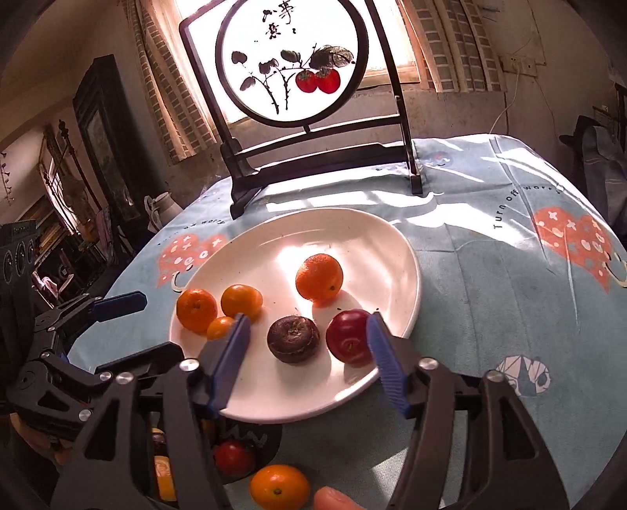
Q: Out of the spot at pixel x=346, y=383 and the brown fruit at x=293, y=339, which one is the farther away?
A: brown fruit at x=293, y=339
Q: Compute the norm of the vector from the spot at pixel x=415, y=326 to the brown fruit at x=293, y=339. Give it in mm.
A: 97
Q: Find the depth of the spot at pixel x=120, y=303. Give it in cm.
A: 15.8
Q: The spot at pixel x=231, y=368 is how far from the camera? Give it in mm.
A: 83
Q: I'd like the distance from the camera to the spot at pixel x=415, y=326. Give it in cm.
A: 17.5
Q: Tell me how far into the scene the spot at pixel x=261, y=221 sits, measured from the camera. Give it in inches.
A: 15.4
